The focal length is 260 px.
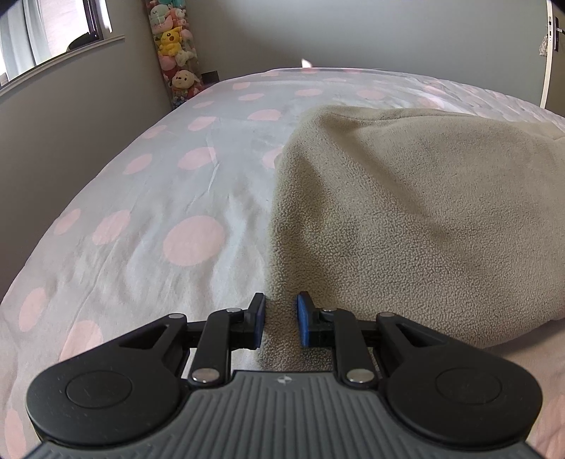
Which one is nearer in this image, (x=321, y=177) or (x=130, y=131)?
(x=321, y=177)

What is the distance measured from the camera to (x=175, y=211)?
1.027 feet

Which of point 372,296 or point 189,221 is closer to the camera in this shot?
point 372,296

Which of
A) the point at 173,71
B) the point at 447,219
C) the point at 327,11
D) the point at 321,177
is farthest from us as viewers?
the point at 173,71

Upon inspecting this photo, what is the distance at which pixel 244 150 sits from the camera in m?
0.394

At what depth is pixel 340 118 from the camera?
0.857 ft

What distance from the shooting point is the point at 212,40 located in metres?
1.394

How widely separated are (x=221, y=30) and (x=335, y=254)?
6.131 feet

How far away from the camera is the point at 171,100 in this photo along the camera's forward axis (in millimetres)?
1593

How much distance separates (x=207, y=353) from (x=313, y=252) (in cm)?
9.6

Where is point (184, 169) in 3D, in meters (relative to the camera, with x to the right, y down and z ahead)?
(-0.156, -0.103, 0.385)

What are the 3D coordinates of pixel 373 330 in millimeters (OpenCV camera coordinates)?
(32, 35, 87)

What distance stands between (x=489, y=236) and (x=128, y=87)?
1769 millimetres

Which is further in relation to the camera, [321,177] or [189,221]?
[189,221]

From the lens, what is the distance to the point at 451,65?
1.158 m

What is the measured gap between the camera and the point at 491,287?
0.400 ft

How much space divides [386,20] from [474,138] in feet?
5.077

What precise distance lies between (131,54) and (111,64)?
0.590 ft

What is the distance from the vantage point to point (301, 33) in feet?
4.255

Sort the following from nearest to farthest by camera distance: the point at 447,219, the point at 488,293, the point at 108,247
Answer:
the point at 488,293 < the point at 447,219 < the point at 108,247

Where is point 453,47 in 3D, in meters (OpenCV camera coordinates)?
(1.059, -1.170, 1.062)

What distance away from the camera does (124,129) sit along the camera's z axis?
1.265m

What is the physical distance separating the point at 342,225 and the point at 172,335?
4.58 inches
